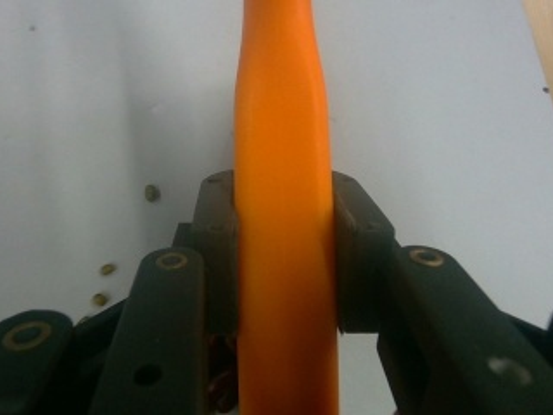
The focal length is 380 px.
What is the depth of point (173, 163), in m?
0.139
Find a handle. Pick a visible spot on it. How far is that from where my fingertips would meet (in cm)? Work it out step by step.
Where the fingertips would meet: pixel (277, 229), depth ≈ 11.2 cm
Handle: pixel (280, 173), depth ≈ 8.0 cm
Ahead = object depth - fingertip depth = 8.0 - 11.2 = -3.2 cm
Right of the fingertips ≈ -0.2 cm
Down from the fingertips ≈ -1.4 cm
Total distance = sqrt(ahead^2 + right^2 + down^2) = sqrt((-3.2)^2 + (-0.2)^2 + (-1.4)^2) = 3.5 cm
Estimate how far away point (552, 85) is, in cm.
27.3
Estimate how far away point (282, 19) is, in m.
0.075
